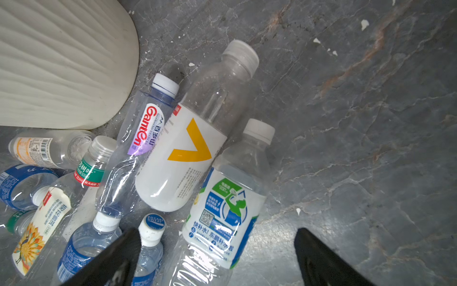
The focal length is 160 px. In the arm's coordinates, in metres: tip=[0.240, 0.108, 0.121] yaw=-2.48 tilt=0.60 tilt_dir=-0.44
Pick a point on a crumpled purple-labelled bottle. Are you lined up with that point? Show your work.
Crumpled purple-labelled bottle: at (143, 129)
Where the gripper would land, going straight down: (233, 207)
Gap right in the picture ≈ -0.110 m
Gap up in the picture ≈ 0.073 m
Picture right, in the arm's axes = (cos(yaw), sin(yaw)) = (cos(-2.48), sin(-2.48)) = (-0.789, -0.614)
Picture up, in the arm's axes = (-sin(yaw), cos(yaw)) = (0.614, -0.789)
Move = gap right × picture right + gap up × picture up = -0.110 × (-0.789, -0.614) + 0.073 × (0.614, -0.789) = (0.132, 0.010) m
Target = tip + move = (0.240, 0.108) + (0.132, 0.010) = (0.372, 0.118) m
Distance to move = √(0.132² + 0.010²) = 0.132 m
Lined up (within 0.02 m)? 0.132 ≥ 0.02, so no
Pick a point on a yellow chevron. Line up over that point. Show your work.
Yellow chevron: at (178, 157)
Where the gripper would land, going straight down: (233, 207)
Gap right in the picture ≈ -0.054 m
Gap up in the picture ≈ 0.042 m
Picture right, in the arm's axes = (cos(yaw), sin(yaw)) = (cos(-2.48), sin(-2.48)) = (-0.789, -0.614)
Picture up, in the arm's axes = (-sin(yaw), cos(yaw)) = (0.614, -0.789)
Move = gap right × picture right + gap up × picture up = -0.054 × (-0.789, -0.614) + 0.042 × (0.614, -0.789) = (0.068, 0.000) m
Target = tip + move = (0.240, 0.108) + (0.068, 0.000) = (0.308, 0.108) m
Distance to move = √(0.068² + 0.000²) = 0.068 m
Lined up already (within 0.02 m)? 0.068 ≥ 0.02, so no
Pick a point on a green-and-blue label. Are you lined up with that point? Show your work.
Green-and-blue label: at (222, 210)
Where the gripper would land, going straight down: (233, 207)
Gap right in the picture ≈ -0.009 m
Gap up in the picture ≈ -0.003 m
Picture right, in the arm's axes = (cos(yaw), sin(yaw)) = (cos(-2.48), sin(-2.48)) = (-0.789, -0.614)
Picture up, in the arm's axes = (-sin(yaw), cos(yaw)) = (0.614, -0.789)
Move = gap right × picture right + gap up × picture up = -0.009 × (-0.789, -0.614) + (-0.003) × (0.614, -0.789) = (0.005, 0.008) m
Target = tip + move = (0.240, 0.108) + (0.005, 0.008) = (0.245, 0.116) m
Distance to move = √(0.005² + 0.008²) = 0.009 m
Lined up (within 0.02 m)? 0.009 < 0.02, so yes
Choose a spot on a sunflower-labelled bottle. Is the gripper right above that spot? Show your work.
Sunflower-labelled bottle: at (37, 230)
Where the gripper would land, going straight down: (233, 207)
Gap right in the picture ≈ -0.266 m
Gap up in the picture ≈ -0.050 m
Picture right, in the arm's axes = (cos(yaw), sin(yaw)) = (cos(-2.48), sin(-2.48)) = (-0.789, -0.614)
Picture up, in the arm's axes = (-sin(yaw), cos(yaw)) = (0.614, -0.789)
Move = gap right × picture right + gap up × picture up = -0.266 × (-0.789, -0.614) + (-0.050) × (0.614, -0.789) = (0.179, 0.203) m
Target = tip + move = (0.240, 0.108) + (0.179, 0.203) = (0.419, 0.311) m
Distance to move = √(0.179² + 0.203²) = 0.271 m
Lined up (within 0.02 m)? 0.271 ≥ 0.02, so no
